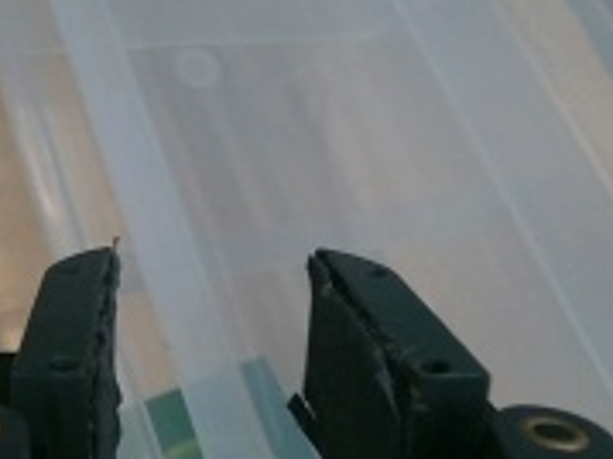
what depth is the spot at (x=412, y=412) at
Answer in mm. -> 74 mm
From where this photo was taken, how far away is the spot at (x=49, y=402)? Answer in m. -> 0.070 m
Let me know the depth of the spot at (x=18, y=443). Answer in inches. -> 2.4 in
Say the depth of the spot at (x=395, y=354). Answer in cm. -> 7.8 cm
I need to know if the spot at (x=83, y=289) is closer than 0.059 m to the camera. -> no
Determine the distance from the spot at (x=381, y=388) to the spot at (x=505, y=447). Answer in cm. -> 1.4 cm
